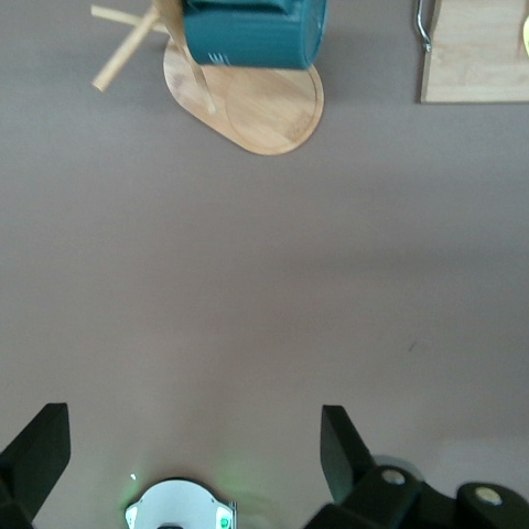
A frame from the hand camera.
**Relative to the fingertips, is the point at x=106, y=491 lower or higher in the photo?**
lower

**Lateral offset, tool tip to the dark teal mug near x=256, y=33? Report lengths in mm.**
36 millimetres to the right

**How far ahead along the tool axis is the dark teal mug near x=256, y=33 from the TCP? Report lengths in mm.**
about 179 millimetres

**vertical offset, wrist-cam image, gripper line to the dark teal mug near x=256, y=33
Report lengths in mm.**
226 millimetres up

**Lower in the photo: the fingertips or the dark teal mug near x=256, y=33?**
the fingertips

